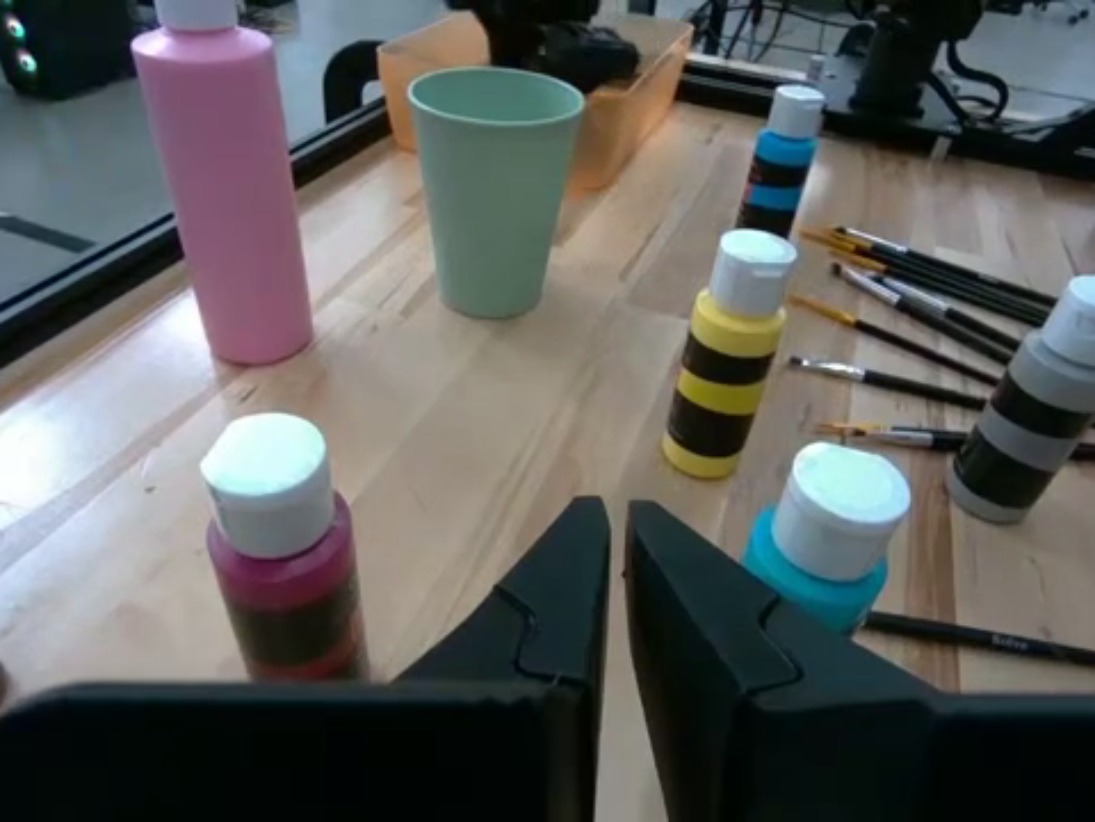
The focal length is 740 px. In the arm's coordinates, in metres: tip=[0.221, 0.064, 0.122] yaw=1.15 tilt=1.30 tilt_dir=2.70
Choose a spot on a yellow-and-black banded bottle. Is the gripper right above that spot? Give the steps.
Yellow-and-black banded bottle: at (735, 332)
Where the gripper would land: below the picture
Offset right in the picture ≈ 0.060 m
Offset up in the picture ≈ 0.159 m
Picture right, in the arm's axes = (cos(yaw), sin(yaw)) = (cos(1.15), sin(1.15)) = (0.408, 0.913)
Picture up, in the arm's axes = (-sin(yaw), cos(yaw)) = (-0.913, 0.408)
Move = offset right · picture right + offset up · picture up = 0.060 · (0.408, 0.913) + 0.159 · (-0.913, 0.408) = (-0.121, 0.120) m
Goal = tip + move = (0.221, 0.064) + (-0.121, 0.120) = (0.100, 0.184) m
Distance to move = √((-0.121)² + 0.120²) = 0.170 m
Lined up (within 0.02 m)? 0.170 ≥ 0.02, so no
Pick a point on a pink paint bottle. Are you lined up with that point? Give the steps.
Pink paint bottle: at (204, 58)
Where the gripper would land: below the picture
Offset right in the picture ≈ -0.137 m
Offset up in the picture ≈ 0.211 m
Picture right, in the arm's axes = (cos(yaw), sin(yaw)) = (cos(1.15), sin(1.15)) = (0.408, 0.913)
Picture up, in the arm's axes = (-sin(yaw), cos(yaw)) = (-0.913, 0.408)
Move = offset right · picture right + offset up · picture up = -0.137 · (0.408, 0.913) + 0.211 · (-0.913, 0.408) = (-0.249, -0.039) m
Goal = tip + move = (0.221, 0.064) + (-0.249, -0.039) = (-0.028, 0.025) m
Distance to move = √((-0.249)² + (-0.039)²) = 0.252 m
Lined up (within 0.02 m)? 0.252 ≥ 0.02, so no
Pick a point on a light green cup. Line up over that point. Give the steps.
Light green cup: at (491, 144)
Where the gripper would land: below the picture
Offset right in the picture ≈ -0.036 m
Offset up in the picture ≈ 0.255 m
Picture right, in the arm's axes = (cos(yaw), sin(yaw)) = (cos(1.15), sin(1.15)) = (0.408, 0.913)
Picture up, in the arm's axes = (-sin(yaw), cos(yaw)) = (-0.913, 0.408)
Move = offset right · picture right + offset up · picture up = -0.036 · (0.408, 0.913) + 0.255 · (-0.913, 0.408) = (-0.248, 0.071) m
Goal = tip + move = (0.221, 0.064) + (-0.248, 0.071) = (-0.027, 0.135) m
Distance to move = √((-0.248)² + 0.071²) = 0.258 m
Lined up before moving (within 0.02 m)? 0.258 ≥ 0.02, so no
